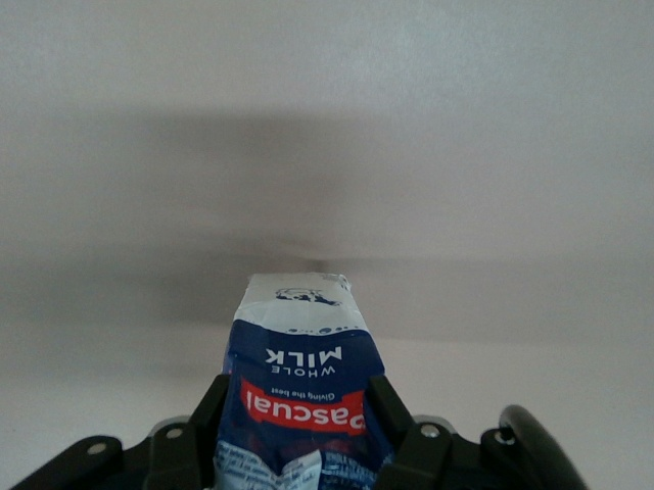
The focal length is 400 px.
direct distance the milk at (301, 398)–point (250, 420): 16 millimeters.
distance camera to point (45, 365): 393 millimeters.
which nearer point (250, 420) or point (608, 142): Point (250, 420).
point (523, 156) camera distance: 309 millimeters.
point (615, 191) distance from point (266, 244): 290 millimeters.
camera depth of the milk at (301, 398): 119 millimeters.
